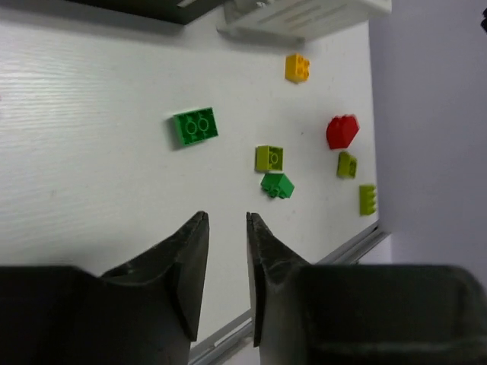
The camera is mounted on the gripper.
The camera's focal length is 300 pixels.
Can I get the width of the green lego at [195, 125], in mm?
approximately 32 mm

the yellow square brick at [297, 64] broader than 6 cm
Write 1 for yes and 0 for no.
0

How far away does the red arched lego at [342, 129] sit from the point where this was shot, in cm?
approximately 50.7 cm

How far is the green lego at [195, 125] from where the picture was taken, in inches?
approximately 12.1 in

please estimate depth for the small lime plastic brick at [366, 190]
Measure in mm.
approximately 623 mm

